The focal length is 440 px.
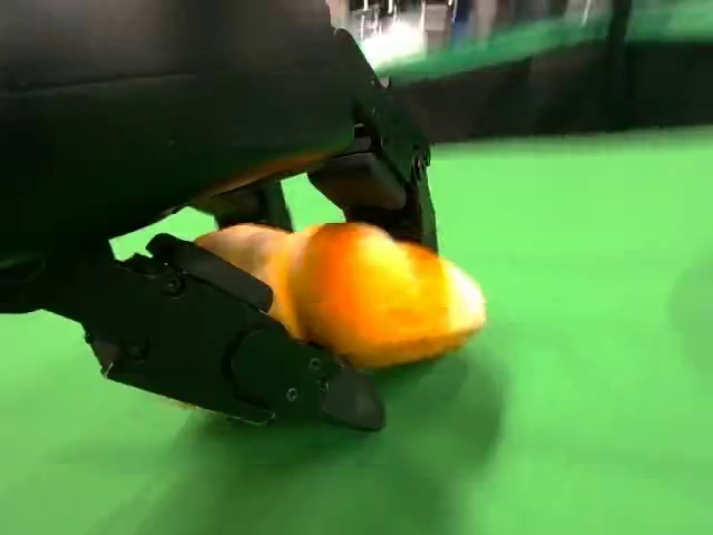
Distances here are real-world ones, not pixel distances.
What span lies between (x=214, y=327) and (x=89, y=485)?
0.308ft

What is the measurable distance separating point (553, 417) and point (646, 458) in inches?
0.95

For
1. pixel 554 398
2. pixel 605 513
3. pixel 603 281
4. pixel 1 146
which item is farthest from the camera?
pixel 603 281

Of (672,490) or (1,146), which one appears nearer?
(1,146)

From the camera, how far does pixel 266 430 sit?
0.143 m

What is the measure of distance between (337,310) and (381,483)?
0.157ft

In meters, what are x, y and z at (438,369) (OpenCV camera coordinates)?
(0.027, 0.036, 0.156)

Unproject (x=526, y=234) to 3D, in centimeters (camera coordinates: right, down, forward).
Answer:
(9.4, -2.0, 25.1)

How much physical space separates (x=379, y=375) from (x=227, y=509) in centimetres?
6.5

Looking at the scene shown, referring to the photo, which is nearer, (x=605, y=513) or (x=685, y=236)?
(x=605, y=513)

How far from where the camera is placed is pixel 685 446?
109 millimetres

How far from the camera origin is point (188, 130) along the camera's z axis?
63 mm

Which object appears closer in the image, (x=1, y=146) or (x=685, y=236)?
(x=1, y=146)

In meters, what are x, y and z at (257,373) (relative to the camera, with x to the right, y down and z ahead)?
(-0.022, 0.022, 0.093)

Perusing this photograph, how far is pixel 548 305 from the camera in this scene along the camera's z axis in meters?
0.179

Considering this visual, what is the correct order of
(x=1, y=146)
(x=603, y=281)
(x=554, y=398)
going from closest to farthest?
(x=1, y=146) < (x=554, y=398) < (x=603, y=281)

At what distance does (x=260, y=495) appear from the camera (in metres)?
0.120

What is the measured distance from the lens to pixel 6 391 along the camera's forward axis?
20.1 cm

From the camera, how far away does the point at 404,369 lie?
6.27 inches

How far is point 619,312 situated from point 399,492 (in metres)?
0.111

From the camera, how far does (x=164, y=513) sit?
0.120 metres

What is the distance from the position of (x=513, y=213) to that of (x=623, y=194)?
71 mm

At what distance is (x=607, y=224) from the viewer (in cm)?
24.3
